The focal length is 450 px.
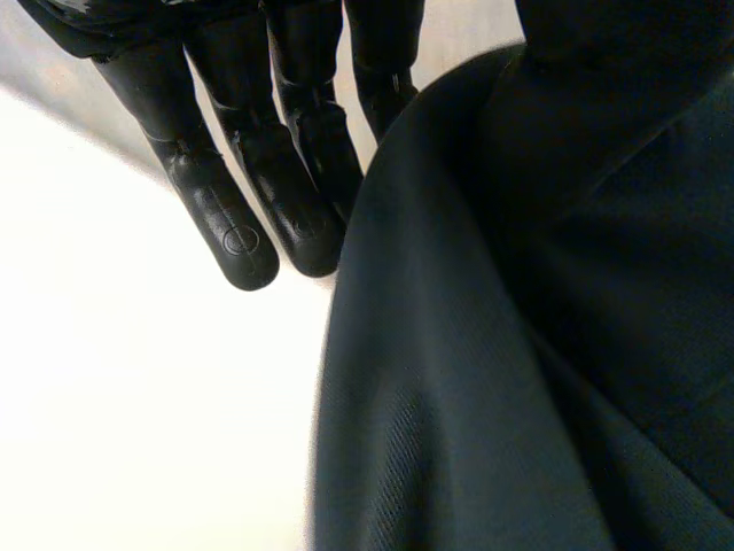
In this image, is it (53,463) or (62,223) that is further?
(62,223)

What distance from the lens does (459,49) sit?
1.728 feet

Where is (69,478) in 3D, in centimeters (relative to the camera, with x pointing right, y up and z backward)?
(-31.8, -21.2, -47.5)

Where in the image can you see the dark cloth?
[516,346]

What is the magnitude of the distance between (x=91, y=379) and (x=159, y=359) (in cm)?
7.6

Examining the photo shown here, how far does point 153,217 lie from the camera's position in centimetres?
63.9

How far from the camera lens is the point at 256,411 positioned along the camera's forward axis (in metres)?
0.569

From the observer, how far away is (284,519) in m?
0.525

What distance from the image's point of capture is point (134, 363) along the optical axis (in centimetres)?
54.6

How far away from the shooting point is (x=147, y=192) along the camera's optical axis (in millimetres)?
654

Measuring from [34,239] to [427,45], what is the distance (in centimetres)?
54.0

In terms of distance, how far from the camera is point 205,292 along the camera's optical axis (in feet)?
2.023

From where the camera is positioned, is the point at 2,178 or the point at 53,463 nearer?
the point at 53,463

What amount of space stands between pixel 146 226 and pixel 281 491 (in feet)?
1.309

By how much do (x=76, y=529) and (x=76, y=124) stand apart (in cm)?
54.1

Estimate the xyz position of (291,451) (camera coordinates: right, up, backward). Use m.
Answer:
(-0.095, -0.216, -0.561)

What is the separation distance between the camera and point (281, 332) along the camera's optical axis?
0.628 meters
